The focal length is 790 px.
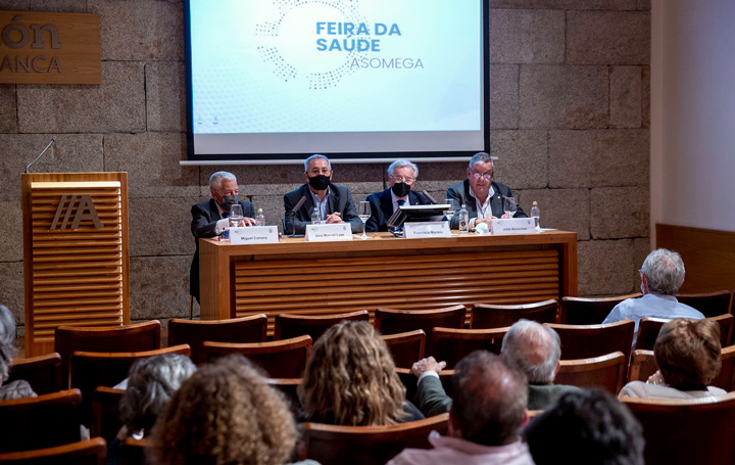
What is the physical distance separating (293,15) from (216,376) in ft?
17.2

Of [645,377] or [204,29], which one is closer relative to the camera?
[645,377]

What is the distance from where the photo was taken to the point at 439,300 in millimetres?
4828

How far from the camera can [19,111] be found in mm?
6020

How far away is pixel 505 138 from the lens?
22.8 ft

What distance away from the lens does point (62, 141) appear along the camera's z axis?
6.11m

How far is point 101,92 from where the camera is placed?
615 cm

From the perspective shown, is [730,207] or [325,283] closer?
[325,283]

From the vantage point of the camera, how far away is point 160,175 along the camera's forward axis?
6.30 metres

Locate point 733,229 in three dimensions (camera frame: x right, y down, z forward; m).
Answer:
(2.90, -0.02, 6.24)

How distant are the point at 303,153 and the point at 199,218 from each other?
4.12 ft

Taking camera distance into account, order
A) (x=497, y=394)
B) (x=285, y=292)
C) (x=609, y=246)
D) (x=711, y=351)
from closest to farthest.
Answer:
(x=497, y=394)
(x=711, y=351)
(x=285, y=292)
(x=609, y=246)

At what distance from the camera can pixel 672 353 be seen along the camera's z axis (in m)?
2.41

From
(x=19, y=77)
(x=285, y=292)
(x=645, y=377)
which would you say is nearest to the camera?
(x=645, y=377)

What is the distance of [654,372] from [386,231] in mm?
2952

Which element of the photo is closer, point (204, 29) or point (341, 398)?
point (341, 398)

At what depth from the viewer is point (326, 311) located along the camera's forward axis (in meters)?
4.67

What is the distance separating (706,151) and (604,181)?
3.11 ft

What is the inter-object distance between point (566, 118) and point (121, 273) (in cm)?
422

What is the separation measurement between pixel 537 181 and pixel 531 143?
0.34m

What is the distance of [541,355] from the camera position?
2.44 meters

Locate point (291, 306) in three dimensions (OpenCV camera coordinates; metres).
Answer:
(-0.45, 0.43, 4.61)

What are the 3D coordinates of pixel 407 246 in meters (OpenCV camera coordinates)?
(0.24, 0.09, 4.69)
